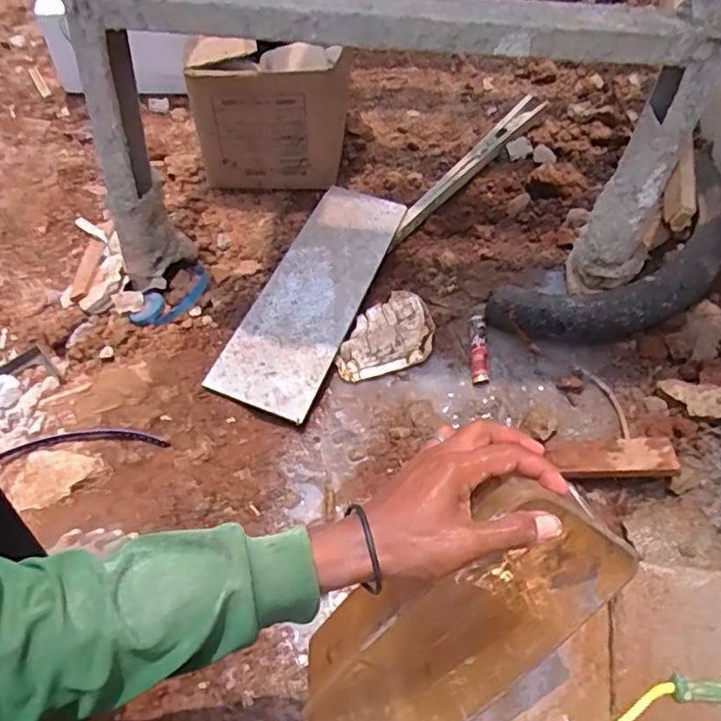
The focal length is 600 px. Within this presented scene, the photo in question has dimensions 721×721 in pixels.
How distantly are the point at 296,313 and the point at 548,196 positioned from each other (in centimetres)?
48.9

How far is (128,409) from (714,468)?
2.445 feet

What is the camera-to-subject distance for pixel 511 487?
393mm

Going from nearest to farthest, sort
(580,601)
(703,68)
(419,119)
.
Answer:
(580,601)
(703,68)
(419,119)

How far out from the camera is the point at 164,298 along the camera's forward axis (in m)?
0.887

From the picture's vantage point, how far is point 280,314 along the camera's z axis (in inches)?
34.66

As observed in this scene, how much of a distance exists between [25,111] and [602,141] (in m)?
1.137

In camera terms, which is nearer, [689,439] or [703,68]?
[703,68]

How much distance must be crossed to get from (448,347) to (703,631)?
18.27 inches

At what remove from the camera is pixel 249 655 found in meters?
0.645

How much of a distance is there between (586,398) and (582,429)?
51mm

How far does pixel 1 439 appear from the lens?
807mm

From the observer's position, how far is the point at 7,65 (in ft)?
4.350

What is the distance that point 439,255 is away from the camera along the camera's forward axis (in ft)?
3.287

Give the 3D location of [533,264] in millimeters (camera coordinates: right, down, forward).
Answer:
(277, -154, 961)

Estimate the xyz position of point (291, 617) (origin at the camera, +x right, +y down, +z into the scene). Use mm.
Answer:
(-42, 157, 369)

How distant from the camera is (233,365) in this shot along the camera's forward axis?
834 millimetres

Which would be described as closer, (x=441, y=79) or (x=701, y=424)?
(x=701, y=424)

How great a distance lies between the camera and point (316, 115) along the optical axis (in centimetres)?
94.6

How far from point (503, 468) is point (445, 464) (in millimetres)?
38

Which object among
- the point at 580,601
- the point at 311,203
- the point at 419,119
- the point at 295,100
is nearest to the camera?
the point at 580,601

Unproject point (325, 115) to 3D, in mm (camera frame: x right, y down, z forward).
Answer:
(-55, -389, 954)

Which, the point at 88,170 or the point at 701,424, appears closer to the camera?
the point at 701,424
